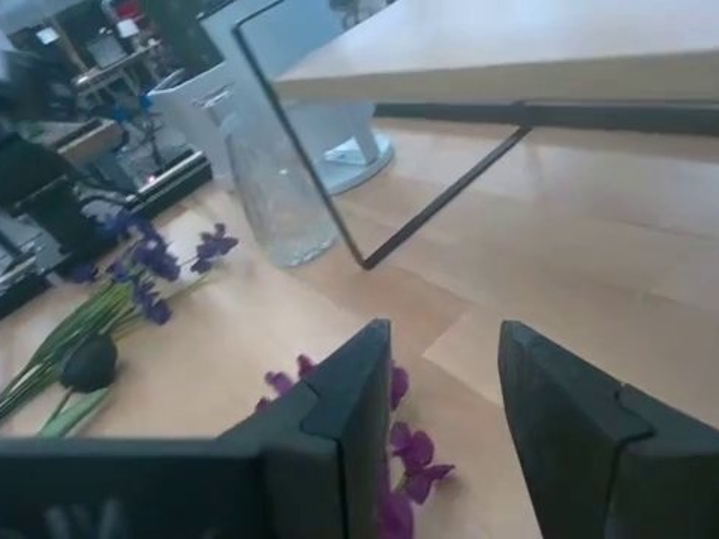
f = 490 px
- Estimate the true distance between the spot at pixel column 652, row 51 and the pinker flowers near column 405, row 448. Reply in plain English.
- Straight-line distance, the spot at pixel column 652, row 51 to the pinker flowers near column 405, row 448: 16.6 centimetres.
- From the camera, how far is the spot at pixel column 589, row 166? Reply in plain English.
- The spot at pixel column 589, row 166 is at a depth of 34.2 centimetres.
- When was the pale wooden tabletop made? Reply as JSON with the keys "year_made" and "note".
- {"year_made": null, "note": "I can't tell from the photo when the tabletop was made."}
- Pick the farther one: the pinker flowers near column 405, row 448 or the point near column 598, row 60. Reply in plain English.
- As for the pinker flowers near column 405, row 448 and the point near column 598, row 60, the farther away is the pinker flowers.
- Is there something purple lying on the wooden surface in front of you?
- Yes, there are purple flowers lying on the wooden surface.
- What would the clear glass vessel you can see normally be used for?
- It is normally used for holding liquid, such as water, or for displaying cut stems.
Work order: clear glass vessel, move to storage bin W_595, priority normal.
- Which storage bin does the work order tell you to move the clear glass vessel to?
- Storage bin W_595
